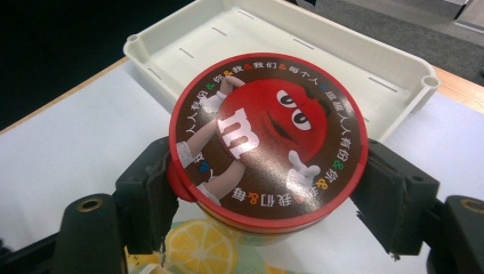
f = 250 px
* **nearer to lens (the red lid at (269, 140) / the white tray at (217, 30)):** the red lid
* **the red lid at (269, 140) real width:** 0.06m
